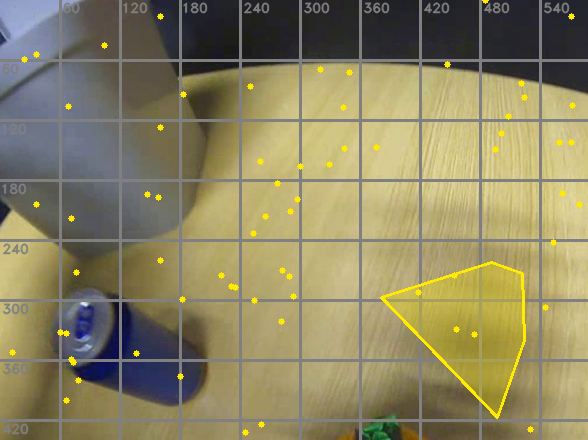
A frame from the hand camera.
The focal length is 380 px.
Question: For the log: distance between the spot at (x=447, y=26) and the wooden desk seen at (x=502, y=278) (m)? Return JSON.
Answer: {"value_m": 0.395}

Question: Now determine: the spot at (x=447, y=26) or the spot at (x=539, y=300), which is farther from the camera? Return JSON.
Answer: {"value": "spot at (x=447, y=26)"}

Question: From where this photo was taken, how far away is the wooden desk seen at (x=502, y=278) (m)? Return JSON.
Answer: {"value_m": 0.255}

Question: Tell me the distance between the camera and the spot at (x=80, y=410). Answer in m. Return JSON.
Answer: {"value_m": 0.278}

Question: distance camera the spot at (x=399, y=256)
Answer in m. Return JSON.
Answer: {"value_m": 0.293}

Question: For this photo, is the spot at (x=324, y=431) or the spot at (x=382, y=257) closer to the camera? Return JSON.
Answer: {"value": "spot at (x=324, y=431)"}

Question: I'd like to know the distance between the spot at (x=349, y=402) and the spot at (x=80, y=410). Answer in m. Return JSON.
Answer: {"value_m": 0.267}

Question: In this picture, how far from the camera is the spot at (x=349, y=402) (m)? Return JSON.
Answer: {"value_m": 0.225}

